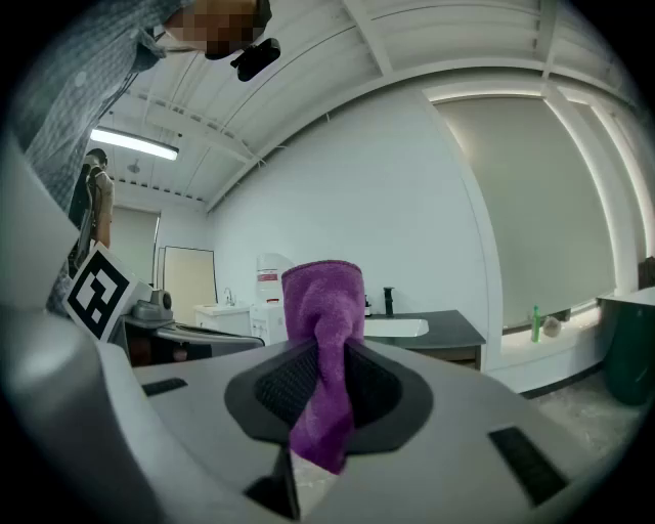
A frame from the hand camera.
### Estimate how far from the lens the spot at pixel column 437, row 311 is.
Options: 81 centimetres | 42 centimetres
81 centimetres

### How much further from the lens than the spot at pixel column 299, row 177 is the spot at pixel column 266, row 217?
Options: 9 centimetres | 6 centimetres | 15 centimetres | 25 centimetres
25 centimetres

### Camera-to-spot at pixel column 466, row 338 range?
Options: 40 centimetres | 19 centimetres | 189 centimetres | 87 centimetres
40 centimetres

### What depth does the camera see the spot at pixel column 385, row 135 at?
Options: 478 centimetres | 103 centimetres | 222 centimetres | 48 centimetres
103 centimetres

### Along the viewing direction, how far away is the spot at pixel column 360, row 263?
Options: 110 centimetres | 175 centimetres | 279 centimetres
110 centimetres

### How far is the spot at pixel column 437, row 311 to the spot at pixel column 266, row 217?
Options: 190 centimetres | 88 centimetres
190 centimetres

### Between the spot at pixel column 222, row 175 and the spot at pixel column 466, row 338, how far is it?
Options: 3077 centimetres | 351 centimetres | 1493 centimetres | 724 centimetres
351 centimetres

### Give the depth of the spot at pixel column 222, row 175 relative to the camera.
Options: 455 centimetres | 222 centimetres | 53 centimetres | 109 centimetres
222 centimetres

